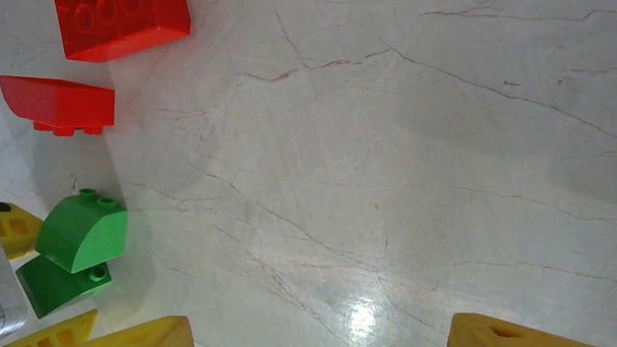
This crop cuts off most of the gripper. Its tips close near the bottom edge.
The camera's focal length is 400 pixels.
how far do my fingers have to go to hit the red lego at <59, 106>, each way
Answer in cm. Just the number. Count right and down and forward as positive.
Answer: (-12.3, -2.3, 11.8)
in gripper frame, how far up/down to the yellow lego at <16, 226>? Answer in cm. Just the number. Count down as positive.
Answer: 4.6
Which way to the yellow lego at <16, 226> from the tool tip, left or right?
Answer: left
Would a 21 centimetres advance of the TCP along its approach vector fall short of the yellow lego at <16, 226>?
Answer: No
